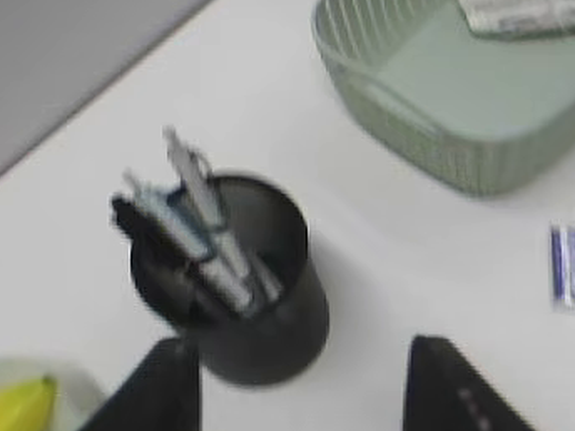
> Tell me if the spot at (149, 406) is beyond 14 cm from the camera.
no
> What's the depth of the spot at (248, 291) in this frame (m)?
0.392 m
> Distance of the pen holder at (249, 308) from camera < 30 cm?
no
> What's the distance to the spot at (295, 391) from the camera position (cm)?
43.5 cm
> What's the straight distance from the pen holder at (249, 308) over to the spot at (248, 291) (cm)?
0.8 cm
